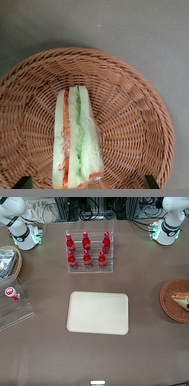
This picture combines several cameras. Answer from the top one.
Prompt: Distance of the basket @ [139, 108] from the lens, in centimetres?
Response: Approx. 30.8 centimetres.

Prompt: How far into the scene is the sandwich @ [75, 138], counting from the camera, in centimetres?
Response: Approx. 25.0 centimetres.

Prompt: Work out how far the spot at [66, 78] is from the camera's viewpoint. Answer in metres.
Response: Approx. 0.324 metres.

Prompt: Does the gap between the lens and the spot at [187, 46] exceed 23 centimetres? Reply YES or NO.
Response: YES.

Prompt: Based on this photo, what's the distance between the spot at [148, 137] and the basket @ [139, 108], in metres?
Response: Approx. 0.052 metres.

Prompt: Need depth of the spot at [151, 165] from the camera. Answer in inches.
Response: Approx. 11.8 inches.

